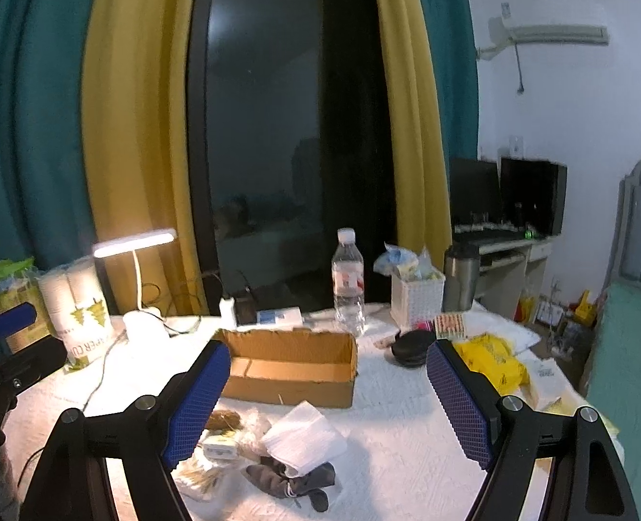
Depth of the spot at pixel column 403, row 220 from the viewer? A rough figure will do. 1.1 m.
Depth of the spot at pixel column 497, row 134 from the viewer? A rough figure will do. 1.8 m.
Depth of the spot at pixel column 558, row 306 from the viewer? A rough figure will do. 1.6 m.
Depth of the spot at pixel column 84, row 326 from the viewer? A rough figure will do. 0.5 m.
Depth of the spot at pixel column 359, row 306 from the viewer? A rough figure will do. 0.6 m.
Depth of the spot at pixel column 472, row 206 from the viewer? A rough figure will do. 1.5 m.
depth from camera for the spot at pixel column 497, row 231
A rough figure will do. 1.5 m.
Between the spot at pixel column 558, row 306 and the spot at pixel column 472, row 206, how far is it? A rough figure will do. 1.0 m.
